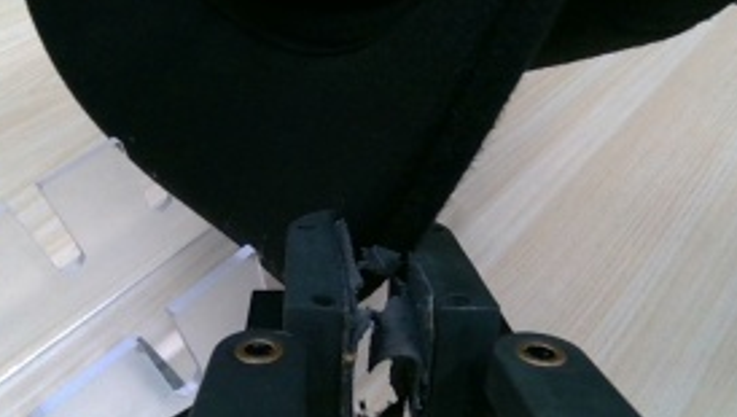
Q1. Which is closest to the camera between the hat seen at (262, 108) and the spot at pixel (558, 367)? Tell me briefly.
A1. That's the spot at pixel (558, 367).

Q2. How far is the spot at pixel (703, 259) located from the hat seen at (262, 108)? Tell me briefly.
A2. 20 cm

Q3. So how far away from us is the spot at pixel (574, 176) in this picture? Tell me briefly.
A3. I'd say 28 cm.

